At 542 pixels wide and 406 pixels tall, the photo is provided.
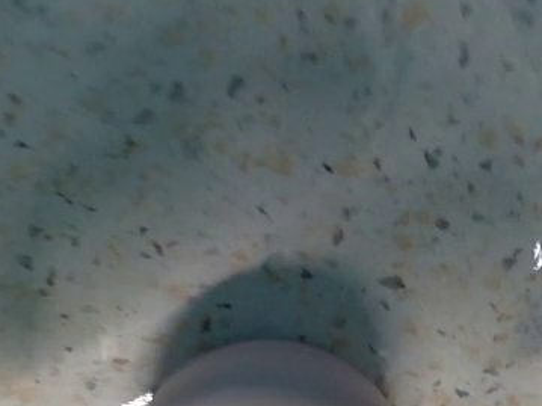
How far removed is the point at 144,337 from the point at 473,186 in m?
0.064

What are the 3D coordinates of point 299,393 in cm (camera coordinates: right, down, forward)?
(0.5, 3.0, 9.2)

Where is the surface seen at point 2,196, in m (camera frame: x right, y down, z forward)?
(-0.046, -0.001, 0.101)

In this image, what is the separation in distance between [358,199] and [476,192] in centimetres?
2.0

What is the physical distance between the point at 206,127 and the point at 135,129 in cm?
1.2

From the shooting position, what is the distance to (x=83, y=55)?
0.095 meters

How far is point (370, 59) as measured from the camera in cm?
9.5

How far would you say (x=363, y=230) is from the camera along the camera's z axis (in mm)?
102

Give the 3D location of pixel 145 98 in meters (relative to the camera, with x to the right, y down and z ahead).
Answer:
(-0.020, -0.017, 0.097)

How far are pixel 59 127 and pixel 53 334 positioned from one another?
0.125 ft

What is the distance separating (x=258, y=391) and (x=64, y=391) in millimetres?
42

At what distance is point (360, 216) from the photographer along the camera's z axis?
4.00 inches

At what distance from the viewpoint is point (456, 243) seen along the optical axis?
10.3 cm

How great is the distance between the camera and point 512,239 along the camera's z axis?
0.103 m

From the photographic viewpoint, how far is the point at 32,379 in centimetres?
11.0

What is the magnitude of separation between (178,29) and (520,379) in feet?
0.288

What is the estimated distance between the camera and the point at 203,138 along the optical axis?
9.9 cm

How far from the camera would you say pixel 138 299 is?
4.17 inches
